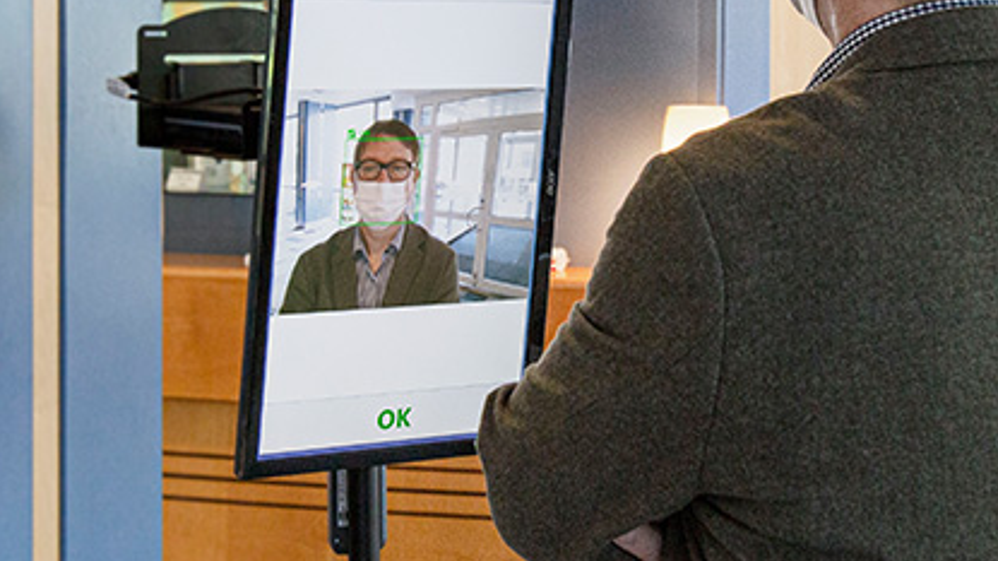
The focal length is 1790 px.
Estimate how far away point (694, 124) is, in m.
4.66
